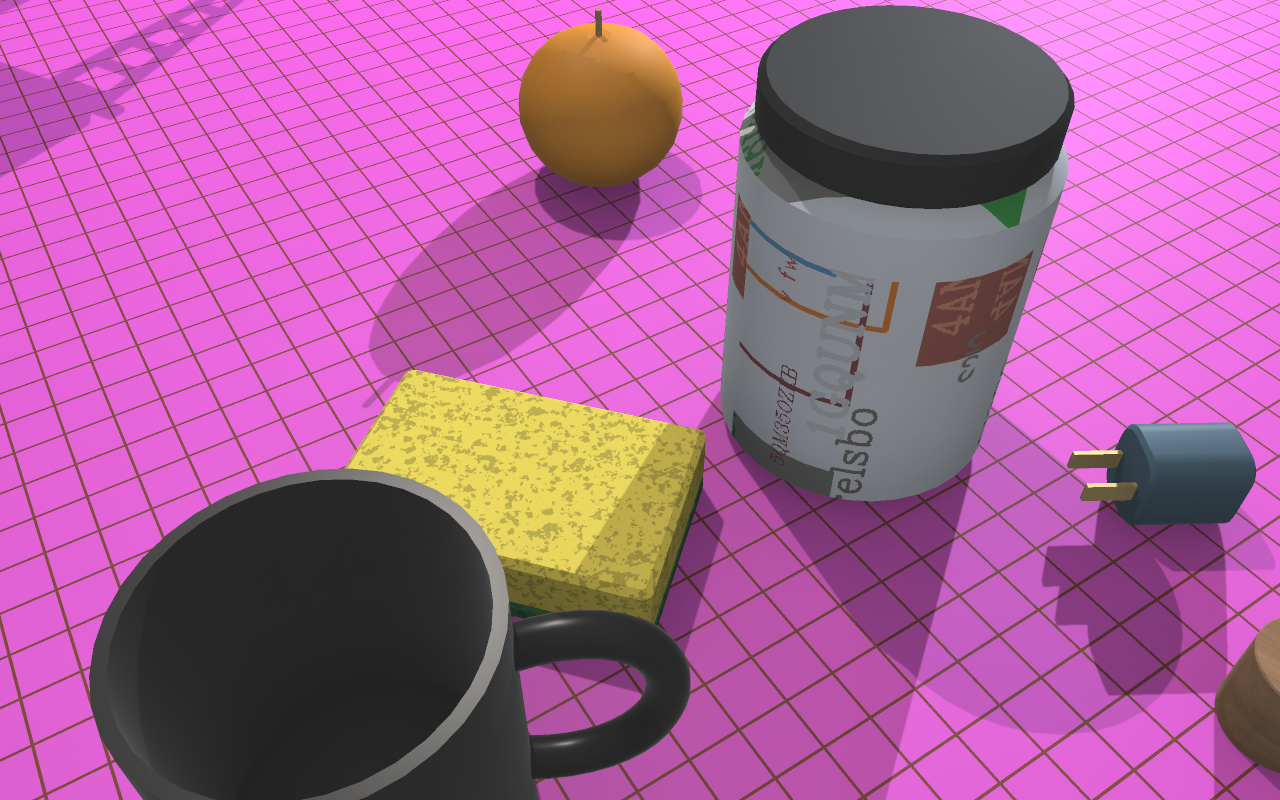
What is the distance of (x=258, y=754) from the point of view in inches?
10.76

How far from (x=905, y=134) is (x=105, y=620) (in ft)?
0.654

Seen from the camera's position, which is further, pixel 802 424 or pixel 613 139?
pixel 613 139

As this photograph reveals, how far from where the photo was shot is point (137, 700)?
8.34 inches

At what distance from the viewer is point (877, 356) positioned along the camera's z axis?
0.287 metres

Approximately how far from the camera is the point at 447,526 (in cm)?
22.8

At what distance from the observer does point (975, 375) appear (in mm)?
300

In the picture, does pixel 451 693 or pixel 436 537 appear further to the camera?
pixel 451 693

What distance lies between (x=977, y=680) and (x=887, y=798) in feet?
0.144

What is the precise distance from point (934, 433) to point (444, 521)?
0.495 ft

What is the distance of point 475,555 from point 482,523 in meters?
0.075

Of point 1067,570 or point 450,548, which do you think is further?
point 1067,570

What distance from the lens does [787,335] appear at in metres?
0.296

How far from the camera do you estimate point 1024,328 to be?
0.393 m

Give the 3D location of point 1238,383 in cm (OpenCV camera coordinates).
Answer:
(20.5, -0.6, 37.3)

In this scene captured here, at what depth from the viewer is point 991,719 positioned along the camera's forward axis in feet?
0.934

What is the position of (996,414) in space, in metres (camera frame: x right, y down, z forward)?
(0.118, 0.005, 0.362)
